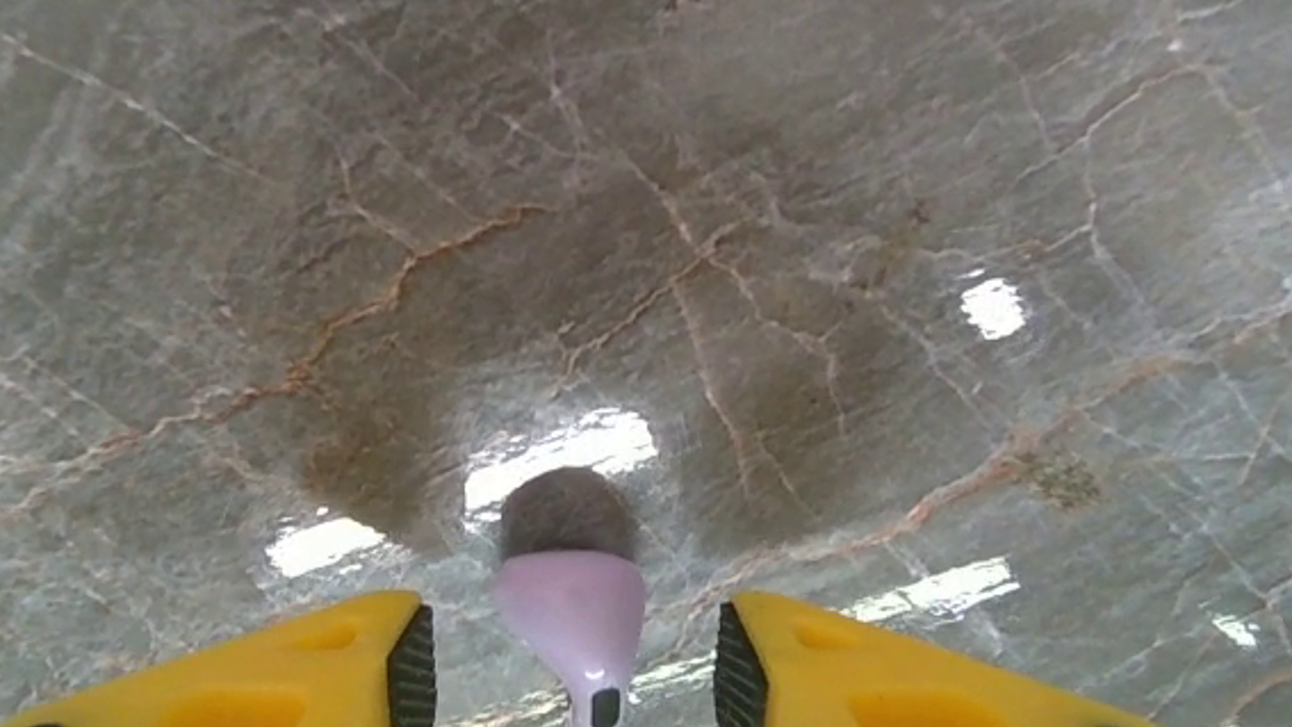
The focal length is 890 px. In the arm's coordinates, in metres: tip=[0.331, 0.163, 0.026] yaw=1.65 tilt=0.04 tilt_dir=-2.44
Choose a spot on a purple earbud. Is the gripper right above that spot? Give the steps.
Purple earbud: at (570, 623)
Going straight down, the gripper lands at: (577, 630)
Gap right in the picture ≈ -0.001 m
Gap up in the picture ≈ 0.001 m
Picture right, in the arm's axes = (cos(yaw), sin(yaw)) = (cos(1.65), sin(1.65)) = (-0.079, 0.997)
Picture up, in the arm's axes = (-sin(yaw), cos(yaw)) = (-0.997, -0.079)
Move = gap right · picture right + gap up · picture up = -0.001 · (-0.079, 0.997) + 0.001 · (-0.997, -0.079) = (-0.001, -0.001) m
New position = tip + move = (0.331, 0.163) + (-0.001, -0.001) = (0.330, 0.162) m
Length of the move = √((-0.001)² + (-0.001)²) = 0.001 m
Lined up (within 0.02 m)? 0.001 < 0.02, so yes
